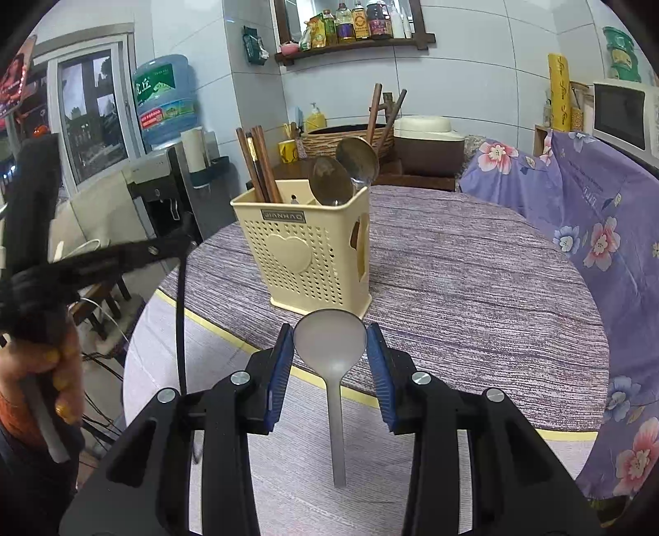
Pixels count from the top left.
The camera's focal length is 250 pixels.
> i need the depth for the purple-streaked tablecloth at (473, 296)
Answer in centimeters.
About 29.6 centimetres.
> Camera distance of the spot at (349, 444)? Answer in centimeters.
About 18.1 centimetres.
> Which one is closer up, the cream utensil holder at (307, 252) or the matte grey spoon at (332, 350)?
The matte grey spoon.
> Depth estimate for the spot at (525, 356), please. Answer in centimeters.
About 20.3 centimetres.
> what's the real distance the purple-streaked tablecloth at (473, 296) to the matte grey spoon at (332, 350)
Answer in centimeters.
About 26.1 centimetres.
